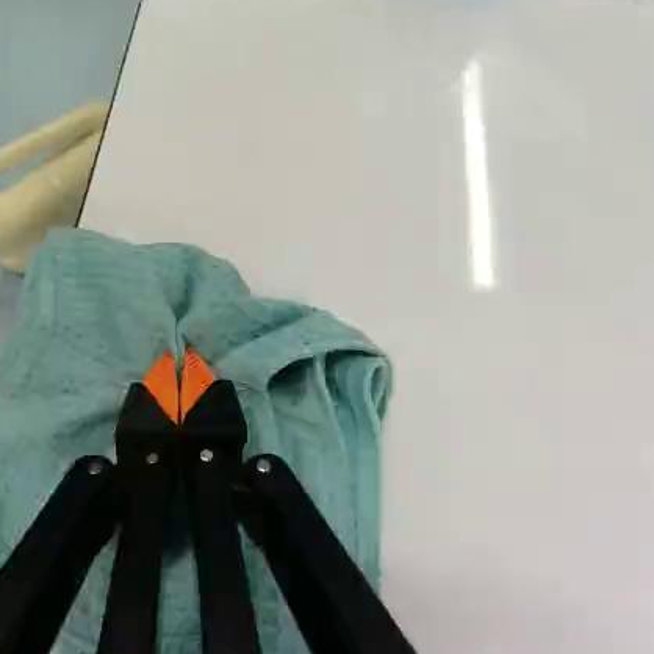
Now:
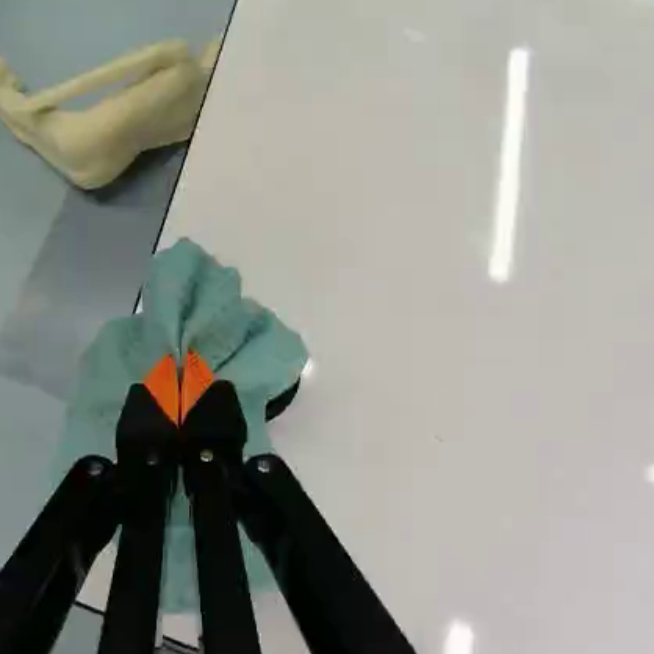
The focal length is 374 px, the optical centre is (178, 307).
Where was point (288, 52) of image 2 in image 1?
[177, 215]
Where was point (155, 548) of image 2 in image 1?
on the gripper
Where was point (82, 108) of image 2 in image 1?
[0, 189]
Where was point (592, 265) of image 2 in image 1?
out of view
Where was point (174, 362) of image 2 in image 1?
moved
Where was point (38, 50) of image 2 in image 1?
out of view
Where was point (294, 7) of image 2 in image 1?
[185, 131]
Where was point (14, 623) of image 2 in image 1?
on the gripper
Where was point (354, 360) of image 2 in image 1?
out of view
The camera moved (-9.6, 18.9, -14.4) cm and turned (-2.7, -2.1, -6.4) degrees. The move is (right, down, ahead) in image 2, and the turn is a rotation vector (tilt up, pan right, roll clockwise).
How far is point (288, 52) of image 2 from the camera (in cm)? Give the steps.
In image 1: (177, 215)
Lens distortion: small
Without the rotation = (177, 215) rotated by (2.7, 2.1, 6.4) degrees = (202, 197)
Disparity in y = 197 - 52 = 145 px
Pixels from centre = 197 - 307 = -110 px
Depth = (focal length · move down - pixels from centre · move ahead) / disparity = (374 · 18.9 - (-110) · (-14.4)) / 145 = (7068.6 - 1584) / 145 = 5484.6 / 145 = 37.8 cm
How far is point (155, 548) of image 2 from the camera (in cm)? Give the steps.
In image 1: it moves with the camera, so can't triangulate
Depth ≈ 9.9 cm
